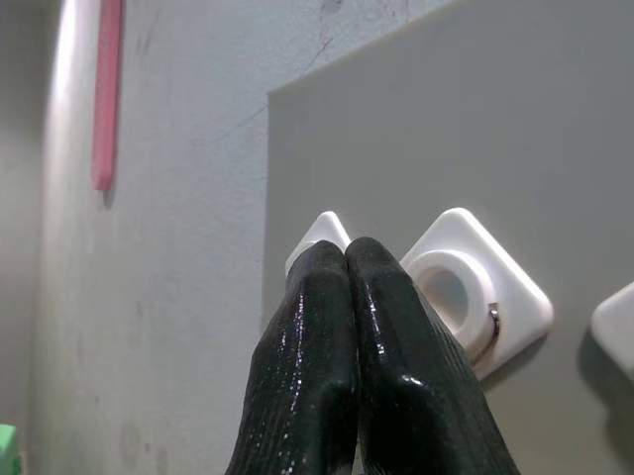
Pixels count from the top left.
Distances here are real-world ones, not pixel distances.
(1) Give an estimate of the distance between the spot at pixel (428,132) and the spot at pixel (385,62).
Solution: 3.6cm
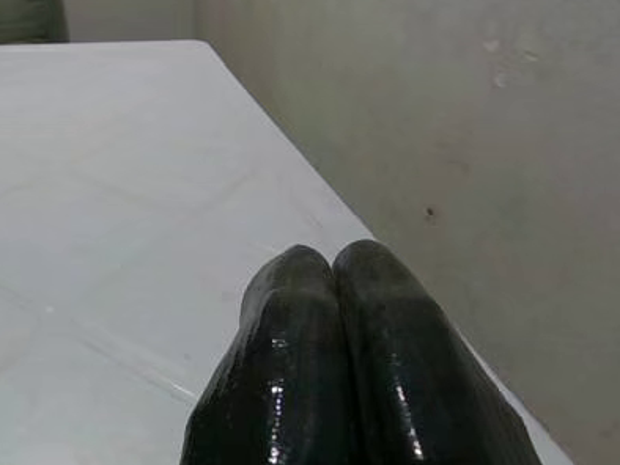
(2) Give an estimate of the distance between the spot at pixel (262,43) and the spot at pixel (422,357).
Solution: 101.1cm
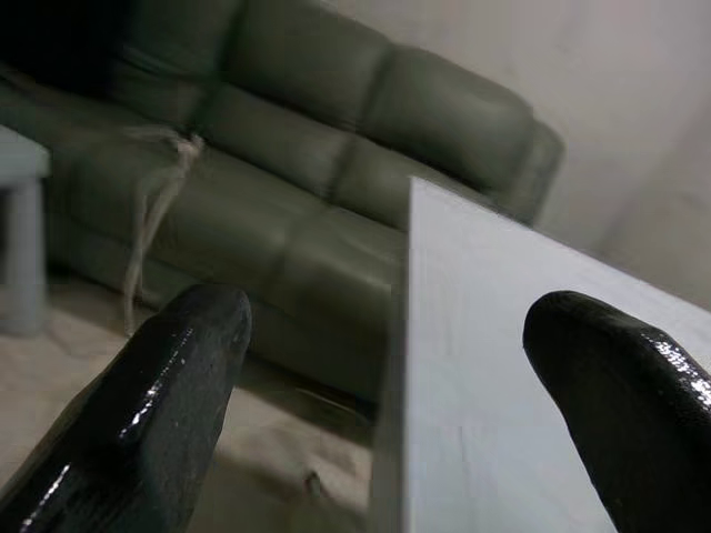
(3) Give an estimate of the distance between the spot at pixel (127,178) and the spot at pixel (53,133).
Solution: 18.1cm
